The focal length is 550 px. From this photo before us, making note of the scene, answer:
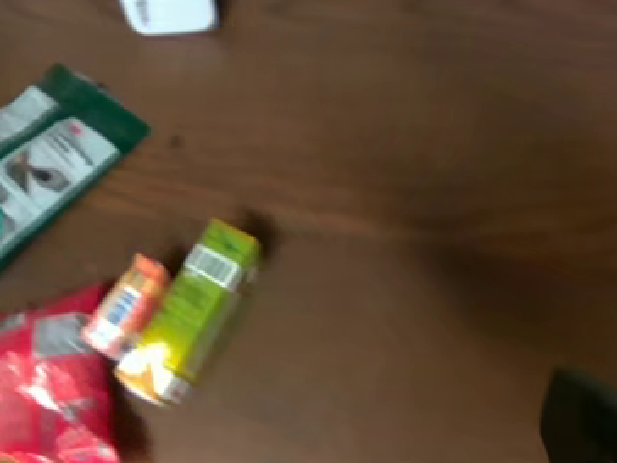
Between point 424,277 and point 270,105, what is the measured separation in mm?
207

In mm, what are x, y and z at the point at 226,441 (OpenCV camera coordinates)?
(-60, 151, 395)

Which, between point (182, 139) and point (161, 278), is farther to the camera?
point (182, 139)

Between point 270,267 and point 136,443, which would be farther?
point 270,267

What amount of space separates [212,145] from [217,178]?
0.04 metres

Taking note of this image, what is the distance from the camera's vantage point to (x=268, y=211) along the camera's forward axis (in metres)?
0.46

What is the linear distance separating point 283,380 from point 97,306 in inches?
6.01

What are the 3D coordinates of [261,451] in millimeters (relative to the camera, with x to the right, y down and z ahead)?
(-34, 157, 392)

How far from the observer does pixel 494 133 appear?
48.7 cm

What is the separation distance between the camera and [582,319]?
0.42 metres

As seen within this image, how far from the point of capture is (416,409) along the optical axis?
402 mm

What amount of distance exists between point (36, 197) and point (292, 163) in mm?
220

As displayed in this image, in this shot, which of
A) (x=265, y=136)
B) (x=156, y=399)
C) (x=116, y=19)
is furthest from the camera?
(x=116, y=19)

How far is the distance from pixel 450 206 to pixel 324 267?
0.377ft

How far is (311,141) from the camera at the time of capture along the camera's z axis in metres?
0.49

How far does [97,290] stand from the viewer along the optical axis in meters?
0.42

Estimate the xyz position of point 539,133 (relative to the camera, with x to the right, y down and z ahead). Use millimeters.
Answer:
(195, -84, 486)

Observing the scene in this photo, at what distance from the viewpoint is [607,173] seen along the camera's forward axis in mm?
469

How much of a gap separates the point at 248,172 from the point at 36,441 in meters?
0.27

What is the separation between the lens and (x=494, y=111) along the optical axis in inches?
19.51

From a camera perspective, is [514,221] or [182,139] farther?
[182,139]

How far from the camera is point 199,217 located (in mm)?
463

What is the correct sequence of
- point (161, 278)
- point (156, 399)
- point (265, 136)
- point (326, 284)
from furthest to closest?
point (265, 136) > point (326, 284) > point (161, 278) > point (156, 399)
